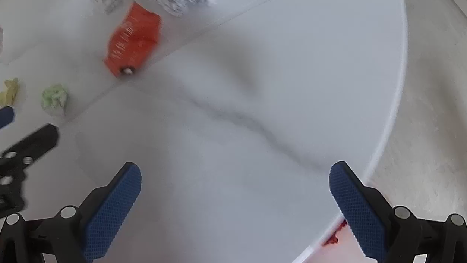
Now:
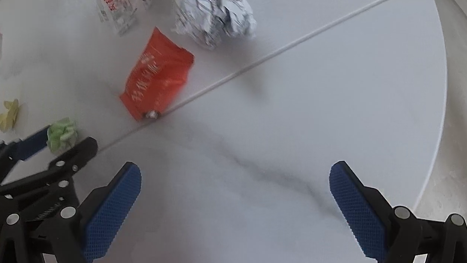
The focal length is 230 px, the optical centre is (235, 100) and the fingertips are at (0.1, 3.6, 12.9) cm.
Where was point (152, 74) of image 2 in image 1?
[128, 36]
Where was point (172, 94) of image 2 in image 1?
[145, 52]
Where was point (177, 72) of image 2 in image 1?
[149, 33]
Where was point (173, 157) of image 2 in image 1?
[152, 111]
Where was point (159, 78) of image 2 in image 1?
[135, 40]
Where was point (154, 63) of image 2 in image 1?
[130, 26]
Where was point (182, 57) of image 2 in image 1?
[153, 20]
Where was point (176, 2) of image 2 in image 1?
out of view
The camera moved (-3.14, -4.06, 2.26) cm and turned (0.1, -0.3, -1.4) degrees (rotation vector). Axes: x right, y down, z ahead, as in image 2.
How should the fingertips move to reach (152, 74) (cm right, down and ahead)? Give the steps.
Match in image 1: (128, 36)
Lens distortion: too large to triangulate
Depth ~ 16.5 cm
Right of the camera ~ -6.3 cm
Down from the camera ~ -1.9 cm
From the fingertips = (right, down, depth) - fingertips = (-6.3, -1.9, 16.5) - (0.1, 3.6, 12.9) = (-6.4, -5.5, 3.6) cm
Is that point where the fingertips would close? no
